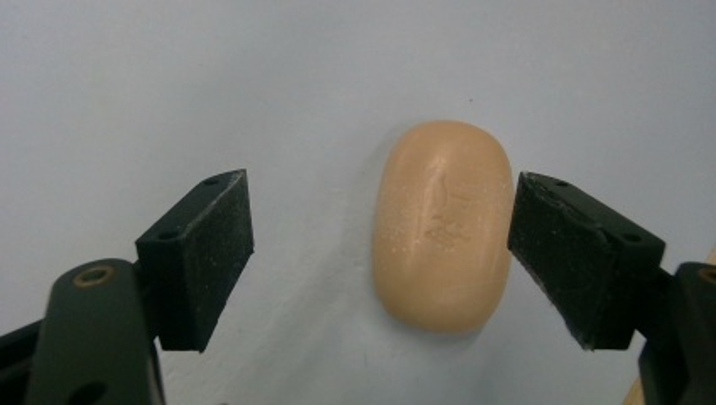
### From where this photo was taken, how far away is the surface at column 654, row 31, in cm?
~19.8 cm

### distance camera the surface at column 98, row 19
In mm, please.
~203 mm

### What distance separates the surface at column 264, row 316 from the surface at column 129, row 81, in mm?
~142 mm

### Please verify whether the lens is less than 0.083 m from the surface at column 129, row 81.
no

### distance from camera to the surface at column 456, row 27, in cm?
~19.8 cm

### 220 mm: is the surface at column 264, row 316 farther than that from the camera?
no

